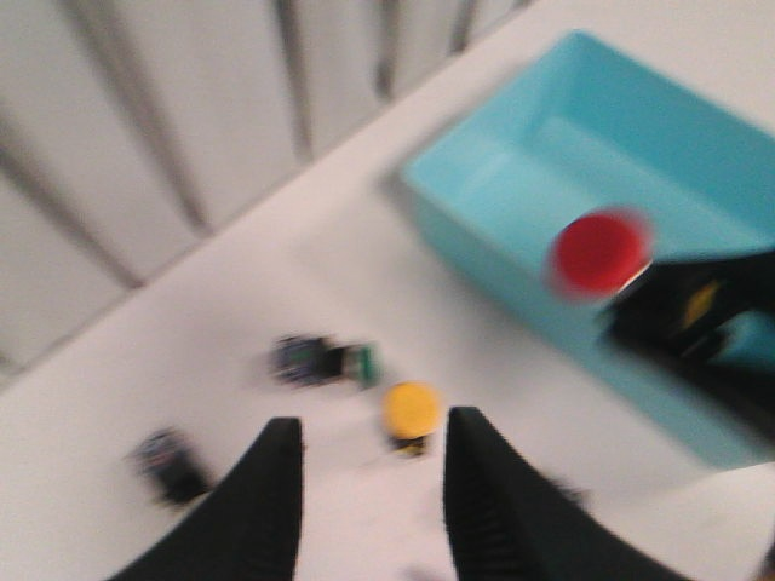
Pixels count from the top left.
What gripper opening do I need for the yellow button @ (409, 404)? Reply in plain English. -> Probably around 3.6 centimetres.
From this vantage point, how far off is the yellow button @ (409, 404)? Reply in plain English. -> 39.7 centimetres.
